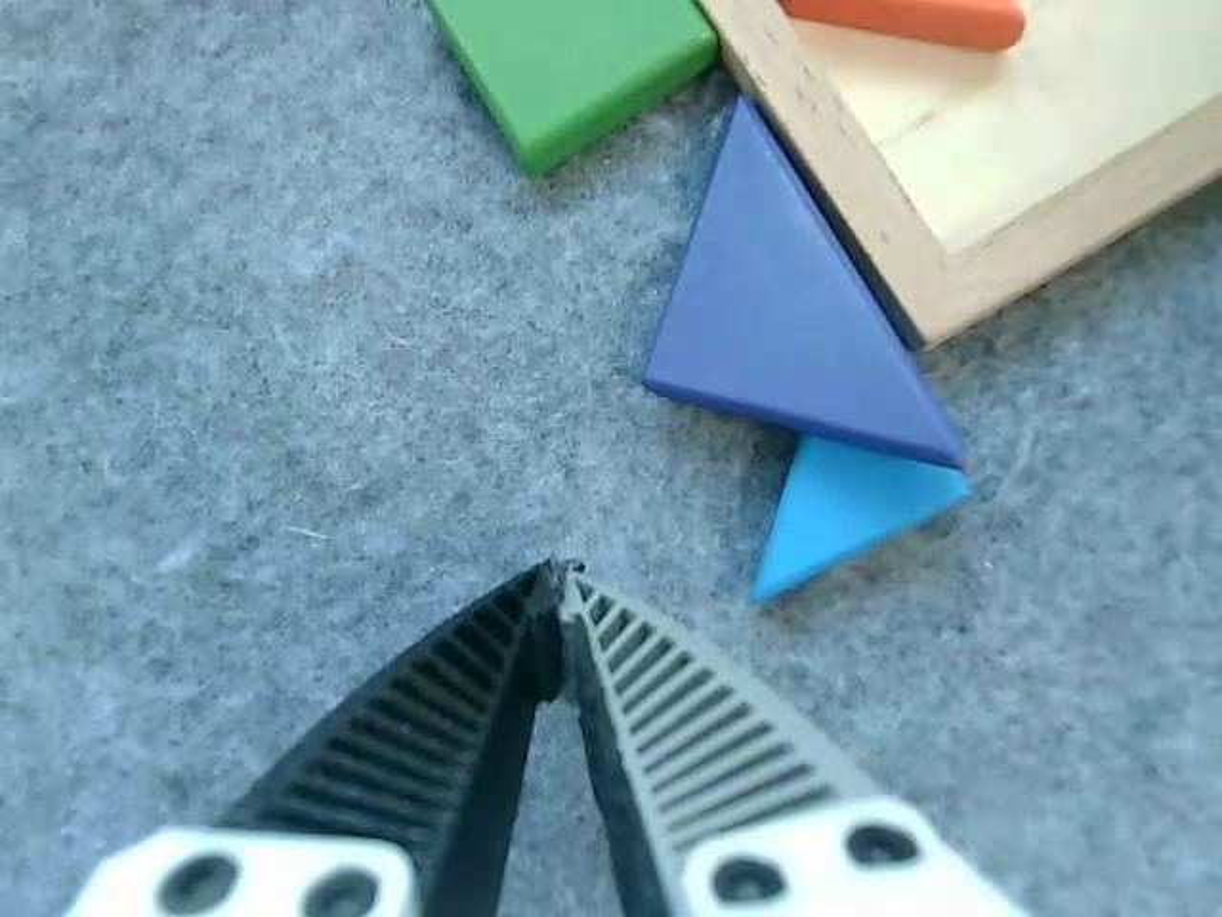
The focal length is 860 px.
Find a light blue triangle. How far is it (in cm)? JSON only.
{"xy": [850, 495], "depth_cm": 12.1}
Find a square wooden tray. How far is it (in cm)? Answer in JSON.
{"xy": [978, 170], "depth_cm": 12.9}
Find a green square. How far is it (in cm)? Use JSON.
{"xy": [562, 71], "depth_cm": 13.4}
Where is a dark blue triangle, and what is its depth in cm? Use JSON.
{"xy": [774, 333], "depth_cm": 12.1}
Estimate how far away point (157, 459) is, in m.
0.149
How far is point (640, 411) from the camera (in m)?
0.137
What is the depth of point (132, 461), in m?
0.150
